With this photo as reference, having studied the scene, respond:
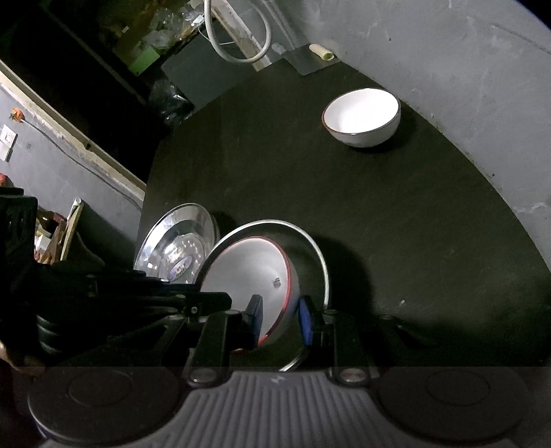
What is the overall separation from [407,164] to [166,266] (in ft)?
0.996

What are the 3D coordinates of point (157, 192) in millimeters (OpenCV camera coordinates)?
(-234, -86, 444)

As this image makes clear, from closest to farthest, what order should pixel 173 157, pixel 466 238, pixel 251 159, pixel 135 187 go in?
pixel 466 238 < pixel 251 159 < pixel 173 157 < pixel 135 187

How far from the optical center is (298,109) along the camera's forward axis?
34.5 centimetres

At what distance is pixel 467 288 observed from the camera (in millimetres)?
144

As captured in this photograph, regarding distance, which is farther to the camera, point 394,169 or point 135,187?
point 135,187

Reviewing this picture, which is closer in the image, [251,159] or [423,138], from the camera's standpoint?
[423,138]

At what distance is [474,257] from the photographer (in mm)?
150

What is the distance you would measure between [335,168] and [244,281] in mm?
154

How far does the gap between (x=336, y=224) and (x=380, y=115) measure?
0.131 m

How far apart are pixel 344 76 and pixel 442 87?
0.213m

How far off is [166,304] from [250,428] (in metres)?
0.129

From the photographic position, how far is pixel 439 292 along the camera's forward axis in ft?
0.506

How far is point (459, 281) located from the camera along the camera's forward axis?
0.150 m

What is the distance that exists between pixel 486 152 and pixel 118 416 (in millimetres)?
267

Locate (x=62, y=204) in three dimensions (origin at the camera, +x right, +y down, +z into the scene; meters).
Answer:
(-0.978, -0.148, 0.830)

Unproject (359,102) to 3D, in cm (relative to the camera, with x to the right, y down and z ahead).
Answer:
(9.0, -15.3, 25.0)

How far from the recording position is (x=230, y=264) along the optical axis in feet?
0.604

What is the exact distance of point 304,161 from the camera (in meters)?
0.284

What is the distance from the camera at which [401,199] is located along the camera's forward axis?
20.4 cm

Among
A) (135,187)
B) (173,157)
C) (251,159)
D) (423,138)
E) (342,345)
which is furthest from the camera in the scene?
(135,187)

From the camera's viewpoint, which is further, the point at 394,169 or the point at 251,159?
the point at 251,159

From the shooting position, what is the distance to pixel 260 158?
12.89 inches
